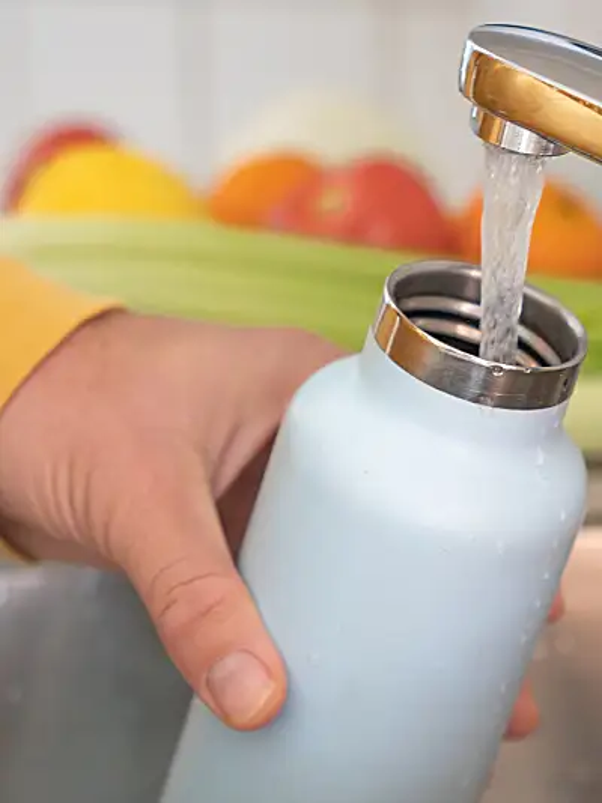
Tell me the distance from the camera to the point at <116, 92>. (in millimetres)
977
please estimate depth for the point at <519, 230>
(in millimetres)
444
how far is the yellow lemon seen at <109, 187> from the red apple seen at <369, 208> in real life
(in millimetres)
122
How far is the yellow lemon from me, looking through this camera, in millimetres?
773
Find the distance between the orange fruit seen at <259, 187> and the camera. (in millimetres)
790
